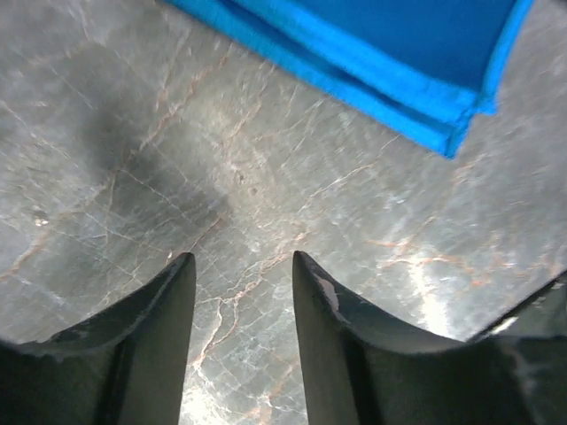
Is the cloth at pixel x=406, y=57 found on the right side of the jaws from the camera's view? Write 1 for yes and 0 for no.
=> 1
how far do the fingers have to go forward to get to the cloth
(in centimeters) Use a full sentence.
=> The fingertips would come level with the cloth after a forward move of 9.5 cm.
